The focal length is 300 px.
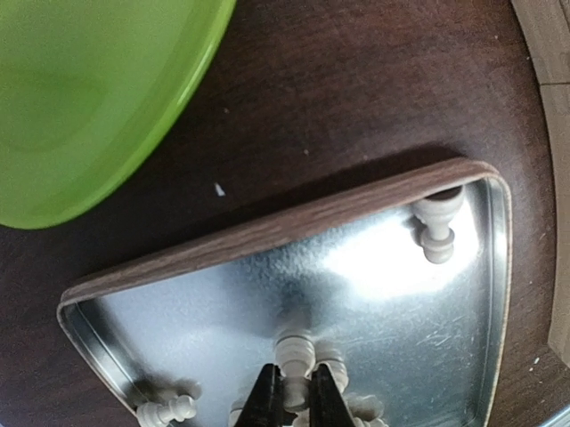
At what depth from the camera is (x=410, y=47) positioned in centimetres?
7.6

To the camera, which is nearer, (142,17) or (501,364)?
(142,17)

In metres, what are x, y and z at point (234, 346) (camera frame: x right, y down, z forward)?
(-0.023, 0.048, 0.108)

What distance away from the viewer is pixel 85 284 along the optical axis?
0.300 feet

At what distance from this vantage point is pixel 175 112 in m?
0.063

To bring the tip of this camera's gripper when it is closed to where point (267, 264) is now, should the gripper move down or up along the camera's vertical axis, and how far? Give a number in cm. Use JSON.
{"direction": "up", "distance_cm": 3.9}

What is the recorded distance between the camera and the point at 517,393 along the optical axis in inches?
5.27

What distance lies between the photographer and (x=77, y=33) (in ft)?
0.215

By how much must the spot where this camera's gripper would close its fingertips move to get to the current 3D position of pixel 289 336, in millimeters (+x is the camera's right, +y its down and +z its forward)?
(-3, -11, 12)

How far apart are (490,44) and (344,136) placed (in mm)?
63

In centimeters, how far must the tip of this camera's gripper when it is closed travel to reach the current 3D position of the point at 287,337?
1.6

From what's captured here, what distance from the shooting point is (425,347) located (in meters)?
0.111

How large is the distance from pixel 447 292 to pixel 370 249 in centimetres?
3.8

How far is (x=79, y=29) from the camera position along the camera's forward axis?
0.065 meters

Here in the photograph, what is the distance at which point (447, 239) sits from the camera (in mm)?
84

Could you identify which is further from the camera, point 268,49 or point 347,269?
point 347,269

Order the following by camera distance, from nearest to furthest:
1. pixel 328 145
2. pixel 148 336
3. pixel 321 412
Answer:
1. pixel 321 412
2. pixel 328 145
3. pixel 148 336

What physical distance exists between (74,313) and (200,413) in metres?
0.077

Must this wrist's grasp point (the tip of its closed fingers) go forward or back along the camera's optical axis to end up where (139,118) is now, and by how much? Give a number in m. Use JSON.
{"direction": "back", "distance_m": 0.025}

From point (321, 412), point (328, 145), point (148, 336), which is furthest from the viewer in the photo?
point (148, 336)

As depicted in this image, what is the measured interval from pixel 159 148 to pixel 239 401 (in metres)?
0.113

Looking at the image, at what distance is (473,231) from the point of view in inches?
3.65

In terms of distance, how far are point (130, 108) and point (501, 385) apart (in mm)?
218

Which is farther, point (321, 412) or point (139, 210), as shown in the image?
point (139, 210)

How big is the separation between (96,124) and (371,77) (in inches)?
3.28

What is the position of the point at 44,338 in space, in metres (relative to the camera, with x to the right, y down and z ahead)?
(-0.131, 0.061, 0.112)

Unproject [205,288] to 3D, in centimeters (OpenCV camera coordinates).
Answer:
(-3.0, 2.3, 9.9)
